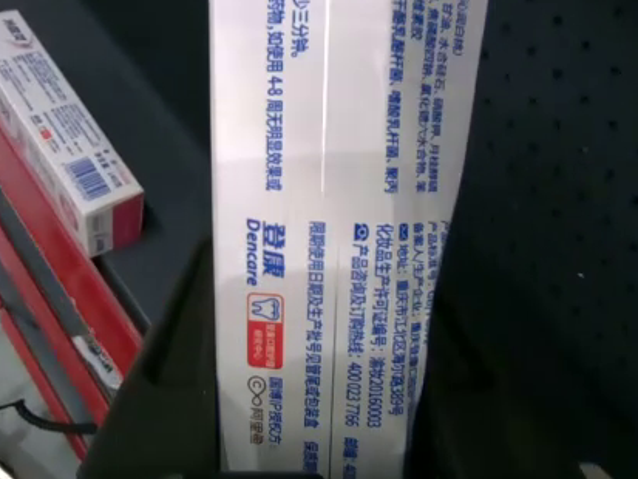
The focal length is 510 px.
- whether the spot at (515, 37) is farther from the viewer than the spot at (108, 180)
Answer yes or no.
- yes
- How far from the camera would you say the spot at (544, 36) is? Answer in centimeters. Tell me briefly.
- Somewhere near 36.7 cm.
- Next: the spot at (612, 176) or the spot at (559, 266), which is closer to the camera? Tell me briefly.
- The spot at (612, 176) sits closer.
